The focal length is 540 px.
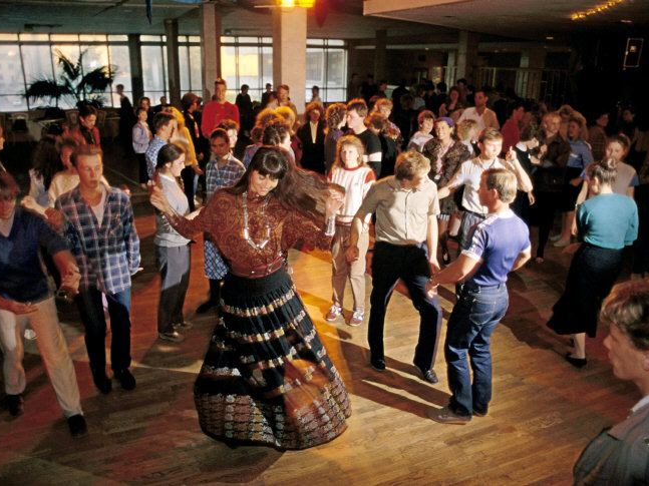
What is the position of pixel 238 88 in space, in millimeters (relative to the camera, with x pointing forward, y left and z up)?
(23954, 3867, 6914)

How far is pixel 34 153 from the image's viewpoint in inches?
169

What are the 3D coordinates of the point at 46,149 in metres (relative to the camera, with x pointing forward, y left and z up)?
(4.26, 2.24, 0.75)

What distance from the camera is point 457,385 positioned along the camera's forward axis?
3345mm

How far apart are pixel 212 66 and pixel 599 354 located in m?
12.0

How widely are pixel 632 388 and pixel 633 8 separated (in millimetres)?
5634

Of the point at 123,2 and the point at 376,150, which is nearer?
the point at 376,150

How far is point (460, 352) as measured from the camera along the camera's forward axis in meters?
3.25

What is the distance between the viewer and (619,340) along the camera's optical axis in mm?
1590

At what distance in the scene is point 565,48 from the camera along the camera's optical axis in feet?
61.2

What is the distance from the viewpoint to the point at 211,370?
2.96 meters

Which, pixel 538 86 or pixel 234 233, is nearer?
pixel 234 233

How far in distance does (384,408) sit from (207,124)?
6.03 meters

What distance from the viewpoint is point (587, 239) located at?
390 cm

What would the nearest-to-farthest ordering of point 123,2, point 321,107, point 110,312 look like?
point 110,312 < point 321,107 < point 123,2

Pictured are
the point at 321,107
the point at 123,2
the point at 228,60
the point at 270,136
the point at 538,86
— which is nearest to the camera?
the point at 270,136

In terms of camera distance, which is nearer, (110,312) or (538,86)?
(110,312)

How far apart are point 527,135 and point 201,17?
34.5 ft

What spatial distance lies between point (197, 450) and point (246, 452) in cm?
29

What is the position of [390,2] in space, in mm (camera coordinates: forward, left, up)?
(9619, -1176, 4289)

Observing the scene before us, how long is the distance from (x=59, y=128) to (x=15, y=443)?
16.0 feet

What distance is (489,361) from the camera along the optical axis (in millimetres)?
3322

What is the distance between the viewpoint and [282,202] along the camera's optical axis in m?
2.92
